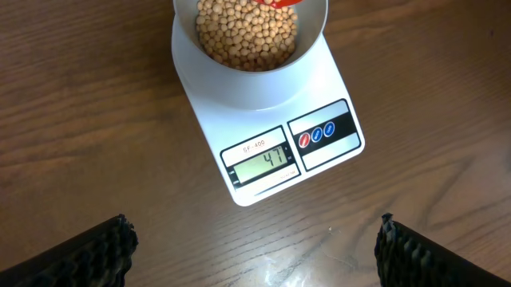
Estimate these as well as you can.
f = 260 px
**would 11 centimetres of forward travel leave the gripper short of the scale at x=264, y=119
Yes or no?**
Yes.

